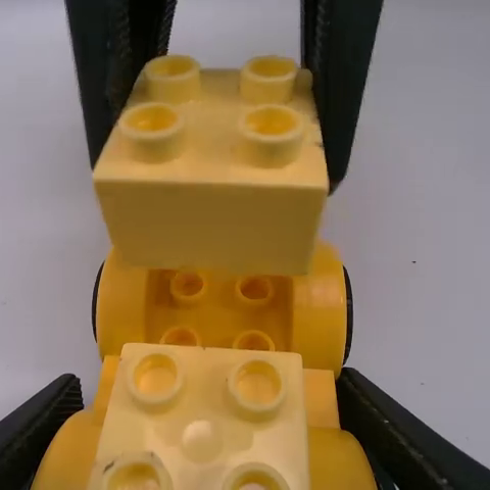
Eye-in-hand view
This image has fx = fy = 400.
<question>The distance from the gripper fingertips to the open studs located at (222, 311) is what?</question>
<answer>21 mm</answer>
